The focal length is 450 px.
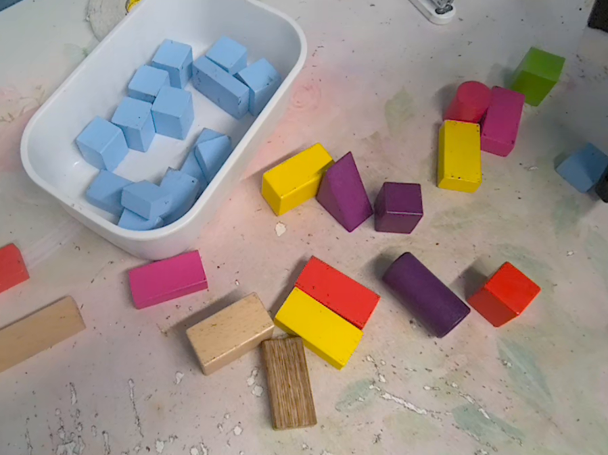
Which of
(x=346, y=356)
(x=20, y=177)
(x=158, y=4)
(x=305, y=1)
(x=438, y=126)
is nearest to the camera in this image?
(x=346, y=356)

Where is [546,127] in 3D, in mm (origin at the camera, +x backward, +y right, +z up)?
(-478, 212, 83)

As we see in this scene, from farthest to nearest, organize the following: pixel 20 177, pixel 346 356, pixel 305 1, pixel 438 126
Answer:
pixel 305 1
pixel 438 126
pixel 20 177
pixel 346 356

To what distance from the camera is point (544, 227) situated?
1.406 ft

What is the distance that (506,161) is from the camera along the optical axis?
0.45 meters

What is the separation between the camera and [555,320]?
39.2 centimetres

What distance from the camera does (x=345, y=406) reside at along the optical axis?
0.34 meters

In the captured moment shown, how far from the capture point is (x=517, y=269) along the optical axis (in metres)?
0.37

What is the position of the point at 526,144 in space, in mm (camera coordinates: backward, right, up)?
(-466, 191, 67)

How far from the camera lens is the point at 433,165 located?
443 mm

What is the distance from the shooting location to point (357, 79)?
0.48 metres

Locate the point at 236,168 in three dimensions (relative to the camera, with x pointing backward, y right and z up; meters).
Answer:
(-0.360, -0.057, 0.042)

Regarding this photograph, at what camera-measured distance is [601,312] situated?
0.40 metres

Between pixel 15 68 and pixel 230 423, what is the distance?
40.5 centimetres

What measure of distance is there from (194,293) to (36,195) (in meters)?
0.17

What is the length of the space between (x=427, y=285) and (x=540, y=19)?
0.34 m

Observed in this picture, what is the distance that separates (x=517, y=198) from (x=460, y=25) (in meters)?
0.20

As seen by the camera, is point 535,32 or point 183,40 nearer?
point 183,40

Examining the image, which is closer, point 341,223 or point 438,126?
point 341,223

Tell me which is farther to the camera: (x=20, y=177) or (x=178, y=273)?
(x=20, y=177)

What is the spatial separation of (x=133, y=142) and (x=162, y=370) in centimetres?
19.6

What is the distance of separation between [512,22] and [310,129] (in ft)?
0.82

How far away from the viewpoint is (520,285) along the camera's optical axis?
368 mm
